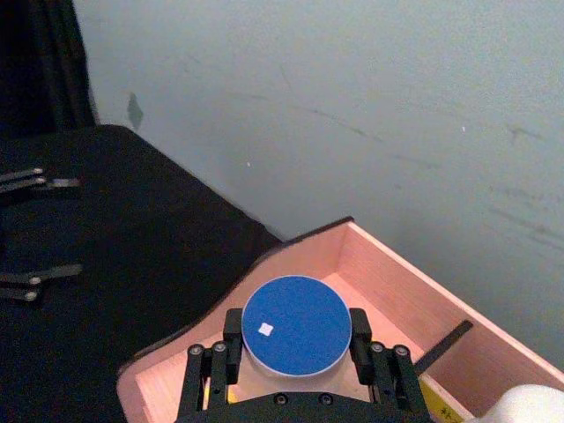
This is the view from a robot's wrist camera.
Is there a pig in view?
No
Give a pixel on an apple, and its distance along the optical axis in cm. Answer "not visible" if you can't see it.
not visible
